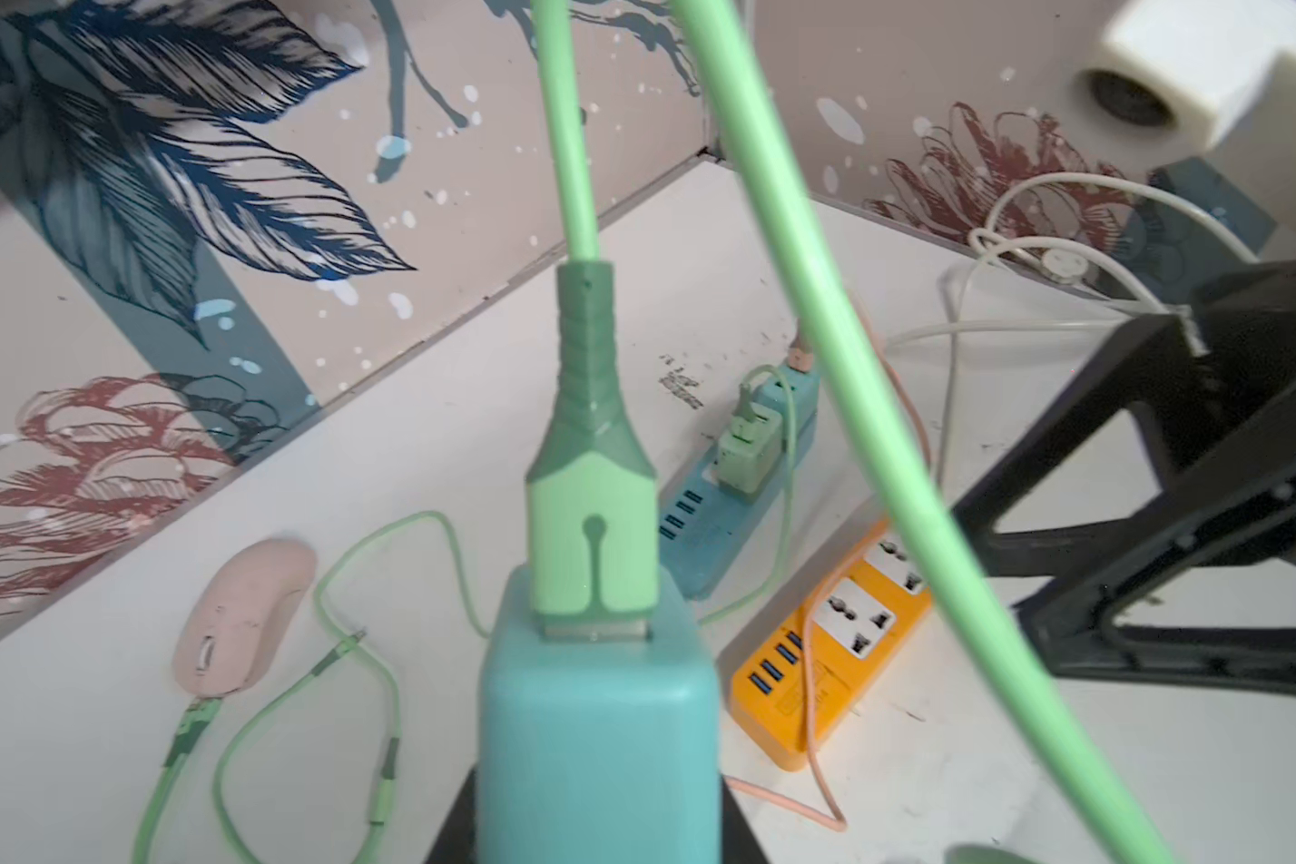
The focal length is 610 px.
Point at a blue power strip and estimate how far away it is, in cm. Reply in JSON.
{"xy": [707, 521], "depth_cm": 39.1}
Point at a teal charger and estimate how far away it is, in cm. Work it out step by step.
Location: (604, 692)
Edge pixels: (476, 783), (720, 783)
Span in pixels = 720 - 476 = 244 px
Physical span ≈ 2.4 cm
Distance from the camera = focal length * physical span / span in pixels = 610 * 2.4 / 244 = 6.0 cm
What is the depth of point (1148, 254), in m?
0.520
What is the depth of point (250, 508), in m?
0.492
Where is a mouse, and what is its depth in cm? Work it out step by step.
Location: (247, 604)
Edge pixels: (201, 595), (281, 635)
Span in pixels = sqrt((281 - 201)^2 + (635 - 595)^2) = 89 px
Physical span ≈ 5.6 cm
Distance from the camera = focal length * physical span / span in pixels = 610 * 5.6 / 89 = 38.4 cm
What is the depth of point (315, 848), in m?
0.334
